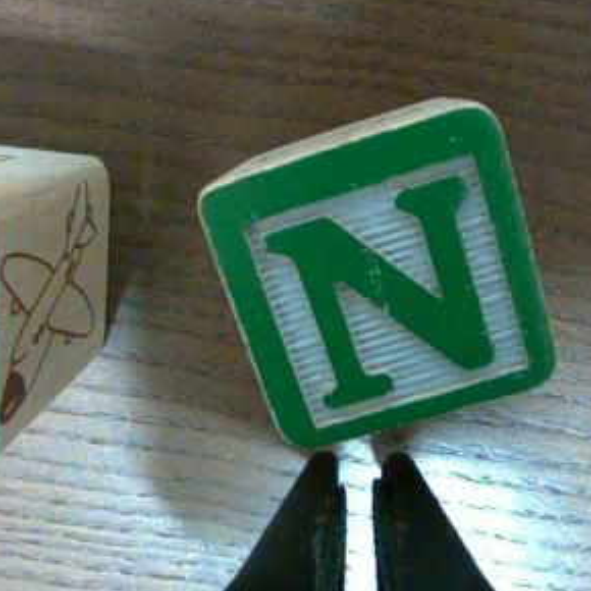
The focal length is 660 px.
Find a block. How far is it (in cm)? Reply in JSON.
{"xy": [363, 225], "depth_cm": 6.4}
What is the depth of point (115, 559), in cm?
11.0
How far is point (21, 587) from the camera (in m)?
0.11
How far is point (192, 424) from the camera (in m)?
0.10
